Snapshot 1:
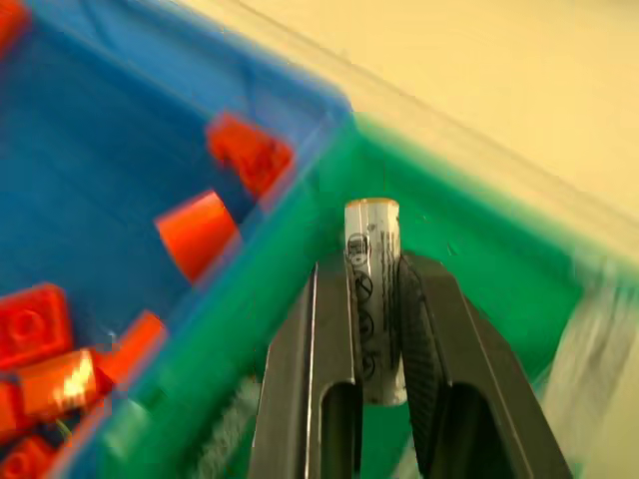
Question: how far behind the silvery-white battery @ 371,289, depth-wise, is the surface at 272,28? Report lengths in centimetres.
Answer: 16.0 centimetres

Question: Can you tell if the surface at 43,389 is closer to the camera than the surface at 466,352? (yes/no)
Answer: No

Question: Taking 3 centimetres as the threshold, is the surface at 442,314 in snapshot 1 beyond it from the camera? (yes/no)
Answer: Yes

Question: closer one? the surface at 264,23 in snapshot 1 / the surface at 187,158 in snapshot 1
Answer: The surface at 187,158 in snapshot 1

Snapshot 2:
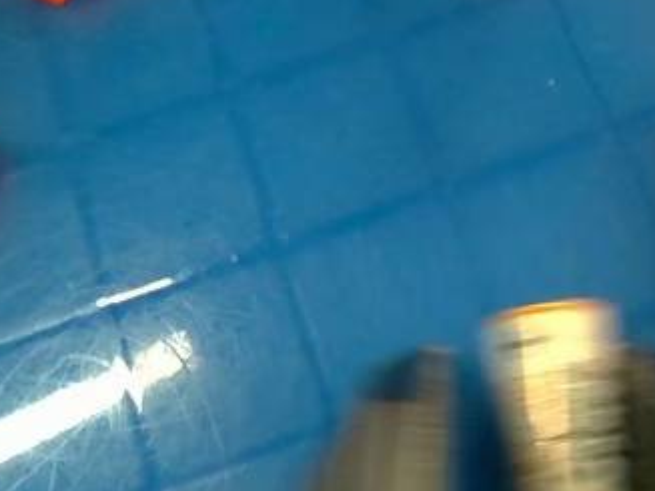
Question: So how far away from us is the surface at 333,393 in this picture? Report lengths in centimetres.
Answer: 11.0 centimetres

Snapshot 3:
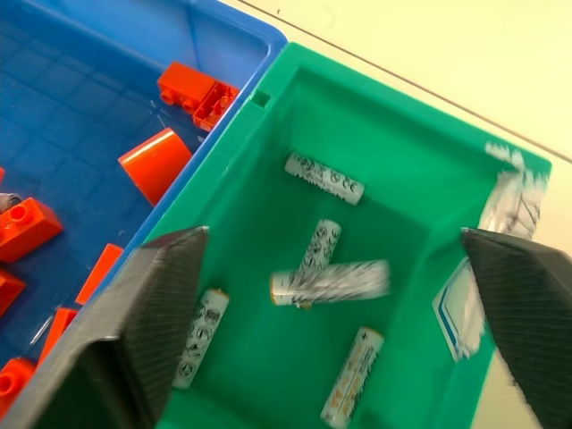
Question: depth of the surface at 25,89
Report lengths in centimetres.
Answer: 22.9 centimetres

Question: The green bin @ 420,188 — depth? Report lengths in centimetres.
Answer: 18.5 centimetres

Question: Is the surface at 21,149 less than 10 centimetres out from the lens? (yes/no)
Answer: No

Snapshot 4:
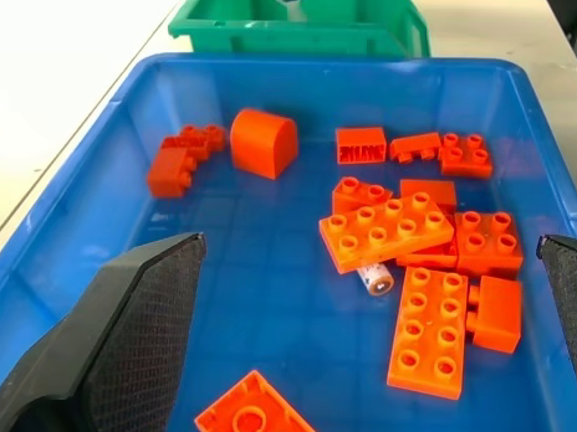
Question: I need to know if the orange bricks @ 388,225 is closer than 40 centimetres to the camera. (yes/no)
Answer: Yes

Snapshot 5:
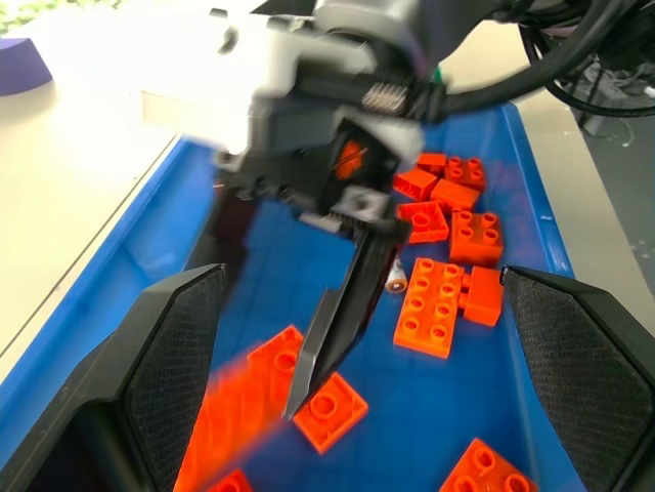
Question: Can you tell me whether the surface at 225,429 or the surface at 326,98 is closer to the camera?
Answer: The surface at 326,98

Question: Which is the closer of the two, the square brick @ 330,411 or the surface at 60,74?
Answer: The square brick @ 330,411

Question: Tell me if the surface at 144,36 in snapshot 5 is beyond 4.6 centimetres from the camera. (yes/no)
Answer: Yes

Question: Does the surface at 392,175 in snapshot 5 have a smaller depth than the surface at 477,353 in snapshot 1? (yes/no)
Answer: No

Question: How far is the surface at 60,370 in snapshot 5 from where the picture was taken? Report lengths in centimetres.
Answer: 16.9 centimetres

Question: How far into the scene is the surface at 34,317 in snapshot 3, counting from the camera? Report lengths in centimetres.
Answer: 18.1 centimetres

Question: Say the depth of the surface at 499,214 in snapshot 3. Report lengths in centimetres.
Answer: 13.3 centimetres

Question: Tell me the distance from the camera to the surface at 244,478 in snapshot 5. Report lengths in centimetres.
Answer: 16.5 centimetres

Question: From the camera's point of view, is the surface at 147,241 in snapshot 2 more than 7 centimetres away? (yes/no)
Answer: Yes

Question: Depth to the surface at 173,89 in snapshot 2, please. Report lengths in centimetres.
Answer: 13.2 centimetres

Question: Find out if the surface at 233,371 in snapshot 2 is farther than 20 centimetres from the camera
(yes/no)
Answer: No

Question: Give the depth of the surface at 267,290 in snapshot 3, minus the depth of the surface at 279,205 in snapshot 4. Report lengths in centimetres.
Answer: -8.9 centimetres

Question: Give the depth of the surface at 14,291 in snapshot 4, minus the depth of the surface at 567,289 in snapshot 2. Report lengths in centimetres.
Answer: 7.8 centimetres

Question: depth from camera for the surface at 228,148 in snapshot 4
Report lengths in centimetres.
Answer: 32.0 centimetres

